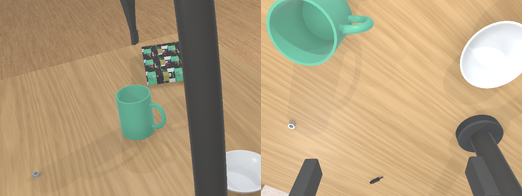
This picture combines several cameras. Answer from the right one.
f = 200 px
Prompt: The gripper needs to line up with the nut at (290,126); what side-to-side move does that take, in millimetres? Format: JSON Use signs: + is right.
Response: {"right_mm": -209}

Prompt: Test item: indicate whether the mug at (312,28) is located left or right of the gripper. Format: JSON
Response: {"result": "left"}

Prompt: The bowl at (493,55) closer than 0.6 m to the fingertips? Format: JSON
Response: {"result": true}

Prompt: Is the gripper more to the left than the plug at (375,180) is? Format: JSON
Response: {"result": false}

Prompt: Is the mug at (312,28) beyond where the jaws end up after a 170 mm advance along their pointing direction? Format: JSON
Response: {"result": true}

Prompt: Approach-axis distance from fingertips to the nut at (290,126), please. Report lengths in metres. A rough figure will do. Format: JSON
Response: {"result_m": 0.24}

